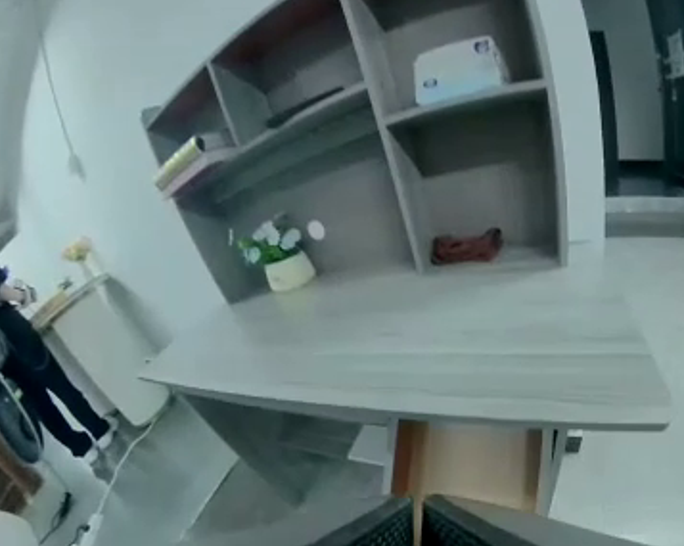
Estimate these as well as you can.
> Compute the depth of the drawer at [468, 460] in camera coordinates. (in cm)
Approx. 28.3 cm.
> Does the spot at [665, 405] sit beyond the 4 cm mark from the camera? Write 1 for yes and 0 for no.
1
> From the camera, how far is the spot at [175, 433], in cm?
Approx. 116.0 cm.
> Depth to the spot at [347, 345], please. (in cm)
Approx. 37.9 cm.
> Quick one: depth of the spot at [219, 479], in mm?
Approx. 785 mm.
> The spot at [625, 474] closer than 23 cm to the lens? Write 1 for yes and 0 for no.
0
